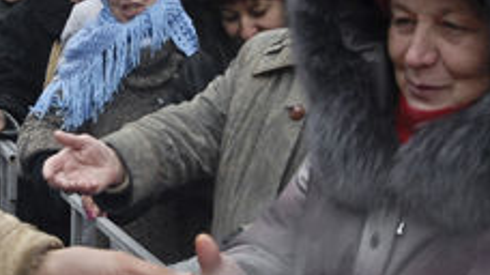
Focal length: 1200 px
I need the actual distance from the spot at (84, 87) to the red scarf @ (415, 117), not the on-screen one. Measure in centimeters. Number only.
92.6
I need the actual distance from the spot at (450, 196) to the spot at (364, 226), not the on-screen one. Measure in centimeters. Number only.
13.7
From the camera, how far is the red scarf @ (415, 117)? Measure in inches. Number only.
55.6
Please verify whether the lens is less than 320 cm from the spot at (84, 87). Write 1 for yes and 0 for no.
1
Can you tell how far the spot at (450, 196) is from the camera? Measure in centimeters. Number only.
126.5
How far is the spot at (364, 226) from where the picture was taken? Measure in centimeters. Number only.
137.1
